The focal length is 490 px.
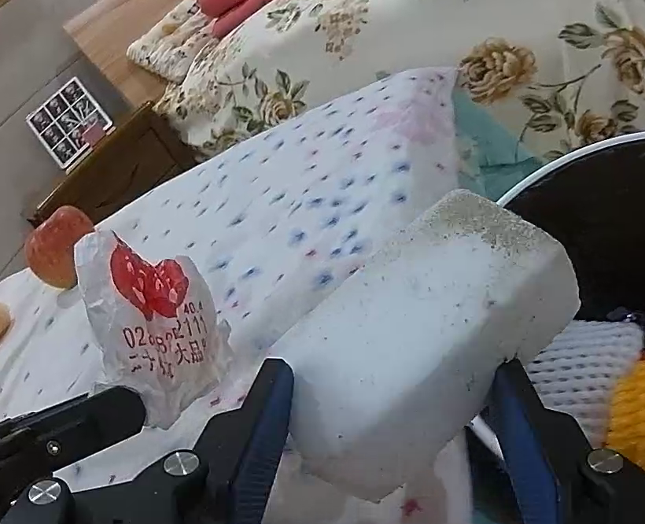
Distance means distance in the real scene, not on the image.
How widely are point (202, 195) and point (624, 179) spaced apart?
1.189 feet

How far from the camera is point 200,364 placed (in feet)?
0.617

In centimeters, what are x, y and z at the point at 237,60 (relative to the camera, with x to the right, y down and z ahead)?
(-23.9, -53.4, 121.2)

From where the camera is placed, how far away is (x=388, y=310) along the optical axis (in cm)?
11.8

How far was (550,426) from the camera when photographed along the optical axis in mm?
85

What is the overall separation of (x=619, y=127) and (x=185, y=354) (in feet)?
2.471

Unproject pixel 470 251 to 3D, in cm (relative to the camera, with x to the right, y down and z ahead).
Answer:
(3.6, -0.3, 11.5)

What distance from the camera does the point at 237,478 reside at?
0.079 metres

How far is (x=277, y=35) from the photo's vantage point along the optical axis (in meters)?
1.089

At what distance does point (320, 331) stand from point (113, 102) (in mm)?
1804

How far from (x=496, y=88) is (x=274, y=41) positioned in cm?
58.4

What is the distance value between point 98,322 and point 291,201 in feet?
0.619

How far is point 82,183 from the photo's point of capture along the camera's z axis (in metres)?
1.345

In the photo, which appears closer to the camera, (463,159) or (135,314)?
(135,314)

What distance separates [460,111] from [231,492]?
0.425 metres

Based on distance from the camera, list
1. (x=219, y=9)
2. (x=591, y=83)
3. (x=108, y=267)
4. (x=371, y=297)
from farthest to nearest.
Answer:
1. (x=219, y=9)
2. (x=591, y=83)
3. (x=108, y=267)
4. (x=371, y=297)

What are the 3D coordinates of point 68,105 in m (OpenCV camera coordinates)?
(-0.901, -0.528, 1.462)

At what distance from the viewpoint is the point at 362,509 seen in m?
0.151

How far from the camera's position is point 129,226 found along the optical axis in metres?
0.531

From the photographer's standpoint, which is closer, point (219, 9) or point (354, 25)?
point (354, 25)

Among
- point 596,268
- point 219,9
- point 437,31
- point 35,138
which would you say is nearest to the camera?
point 596,268

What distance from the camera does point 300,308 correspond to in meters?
0.241

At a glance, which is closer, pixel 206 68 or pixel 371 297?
pixel 371 297
